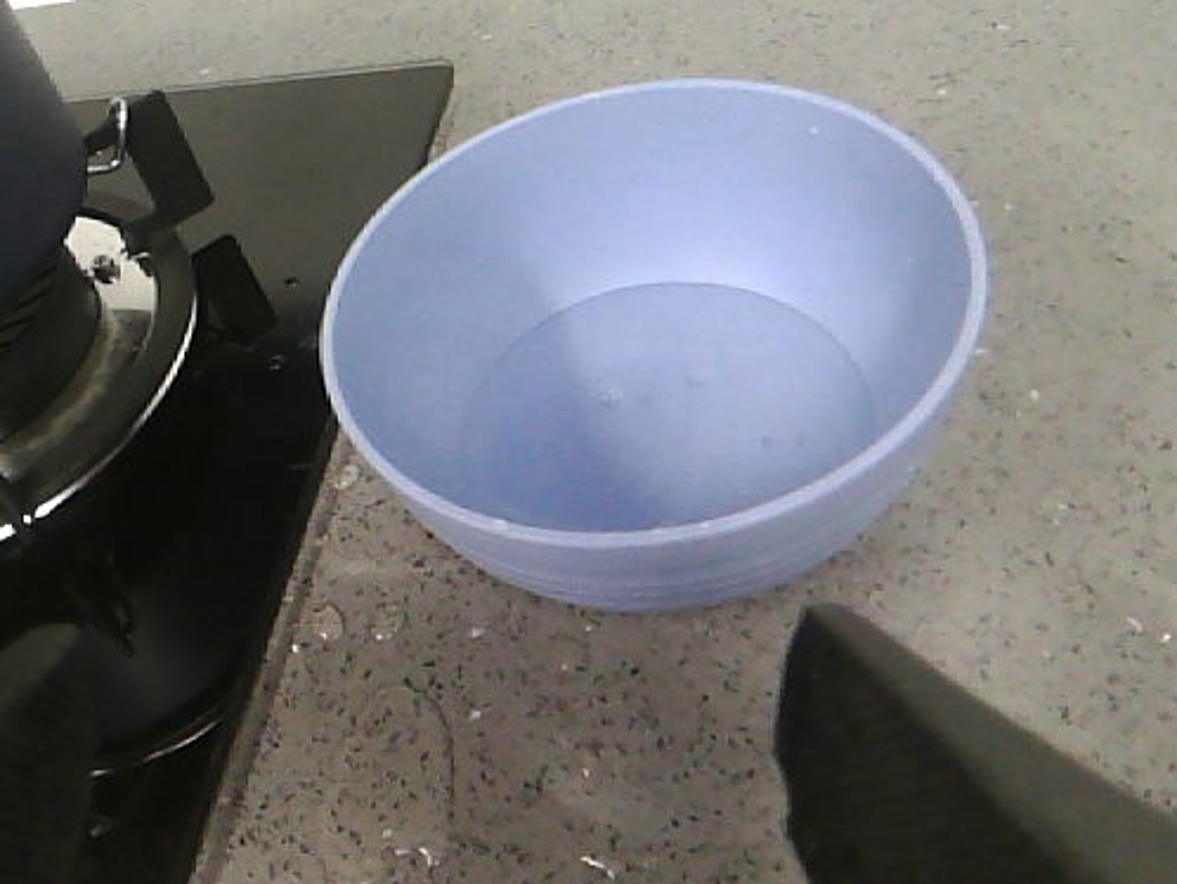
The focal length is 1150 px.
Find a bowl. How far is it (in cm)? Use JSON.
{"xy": [660, 348], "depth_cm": 32.5}
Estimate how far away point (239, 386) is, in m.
0.373
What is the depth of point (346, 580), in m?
0.318
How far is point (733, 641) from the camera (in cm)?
27.6
